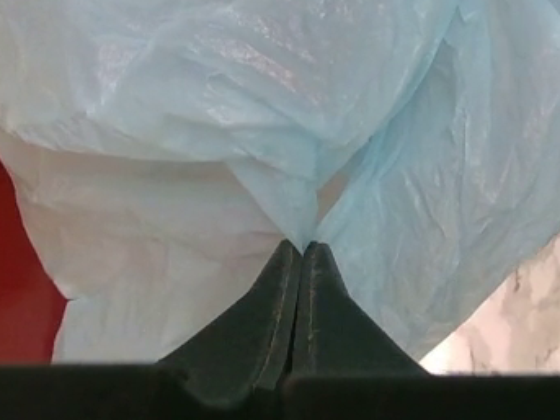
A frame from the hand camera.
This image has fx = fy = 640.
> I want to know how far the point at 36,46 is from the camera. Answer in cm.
Its depth is about 15.4 centimetres.
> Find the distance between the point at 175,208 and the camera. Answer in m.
0.158 metres, roughly.
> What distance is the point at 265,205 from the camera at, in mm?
Its depth is about 138 millimetres.
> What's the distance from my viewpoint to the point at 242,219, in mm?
I'd estimate 147 millimetres.
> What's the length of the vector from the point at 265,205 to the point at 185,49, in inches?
Approximately 1.5 inches.
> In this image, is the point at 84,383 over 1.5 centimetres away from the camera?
Yes
